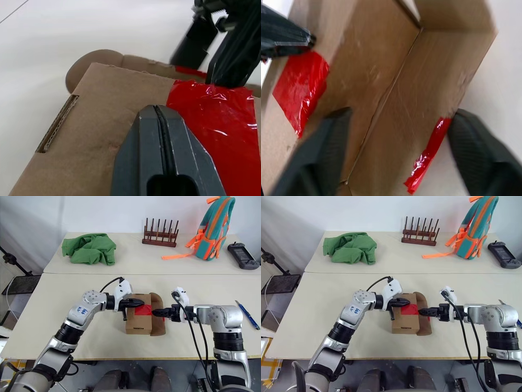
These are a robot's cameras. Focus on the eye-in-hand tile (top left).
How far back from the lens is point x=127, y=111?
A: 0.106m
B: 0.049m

A

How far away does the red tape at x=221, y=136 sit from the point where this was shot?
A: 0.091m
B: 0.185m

A

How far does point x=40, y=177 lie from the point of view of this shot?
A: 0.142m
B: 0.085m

B

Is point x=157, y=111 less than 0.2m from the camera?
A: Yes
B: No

A

